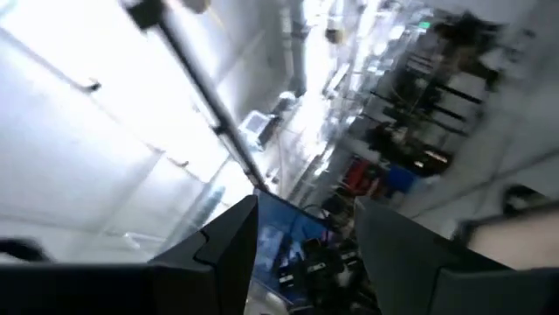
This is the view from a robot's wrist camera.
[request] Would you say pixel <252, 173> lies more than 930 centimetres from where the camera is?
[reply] no
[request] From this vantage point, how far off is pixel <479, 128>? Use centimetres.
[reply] 426.8 centimetres
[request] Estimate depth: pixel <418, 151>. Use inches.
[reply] 198.9 inches
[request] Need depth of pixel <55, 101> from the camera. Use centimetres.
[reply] 190.0 centimetres
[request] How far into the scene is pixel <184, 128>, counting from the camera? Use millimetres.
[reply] 3020 millimetres
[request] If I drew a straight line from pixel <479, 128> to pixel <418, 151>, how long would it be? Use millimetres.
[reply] 1010 millimetres
